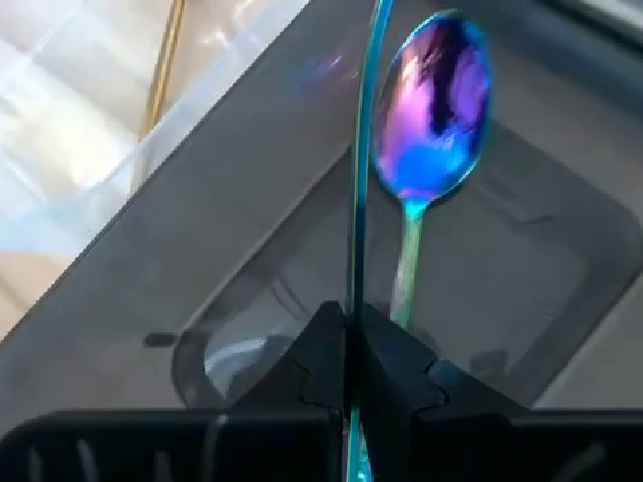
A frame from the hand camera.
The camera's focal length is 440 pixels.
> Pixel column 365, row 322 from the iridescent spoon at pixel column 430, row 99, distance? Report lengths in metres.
about 0.091 m
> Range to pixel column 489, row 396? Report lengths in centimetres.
about 6.3 cm
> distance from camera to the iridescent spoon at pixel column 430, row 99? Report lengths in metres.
about 0.149 m
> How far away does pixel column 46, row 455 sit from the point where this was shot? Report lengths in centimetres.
about 3.5 cm
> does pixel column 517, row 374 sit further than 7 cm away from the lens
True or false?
true
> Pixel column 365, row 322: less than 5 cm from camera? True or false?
false
